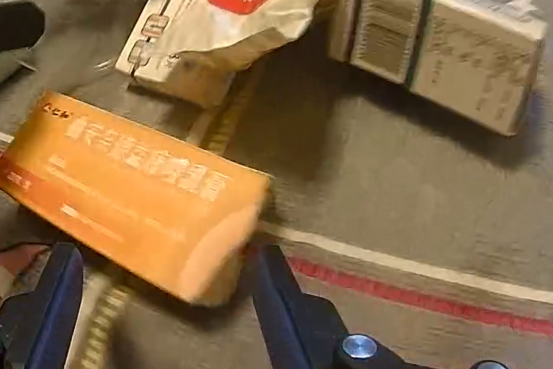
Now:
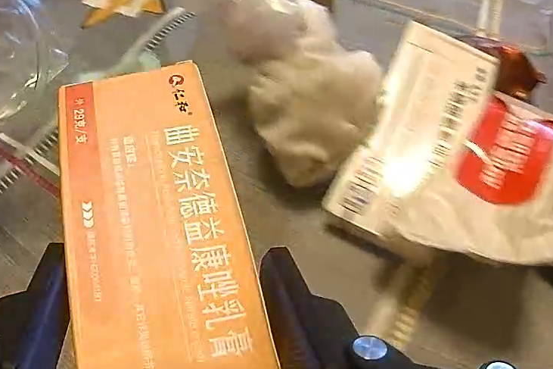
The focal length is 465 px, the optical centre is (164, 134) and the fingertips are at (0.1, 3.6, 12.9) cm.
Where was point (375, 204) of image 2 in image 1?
[154, 53]
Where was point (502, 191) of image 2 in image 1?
[254, 0]
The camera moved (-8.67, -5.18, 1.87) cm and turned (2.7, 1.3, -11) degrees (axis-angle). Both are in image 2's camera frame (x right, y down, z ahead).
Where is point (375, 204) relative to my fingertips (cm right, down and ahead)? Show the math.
Same point in image 1: (154, 53)
Lens distortion: too large to triangulate
Estimated depth ≈ 17.7 cm
Right of the camera ≈ 8.7 cm
Down from the camera ≈ 2.9 cm
From the fingertips = (right, down, depth) − fingertips = (8.7, 2.9, 17.7) − (0.1, 3.6, 12.9) = (8.6, -0.7, 4.8) cm
Is that point where the fingertips would close? no
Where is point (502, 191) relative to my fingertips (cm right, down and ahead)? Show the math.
Same point in image 1: (254, 0)
Lens distortion: too large to triangulate
Estimated depth ≈ 13.7 cm
Right of the camera ≈ 12.4 cm
Down from the camera ≈ 2.1 cm
From the fingertips = (right, down, depth) − fingertips = (12.4, 2.1, 13.7) − (0.1, 3.6, 12.9) = (12.3, -1.5, 0.8) cm
Is that point where the fingertips would close? no
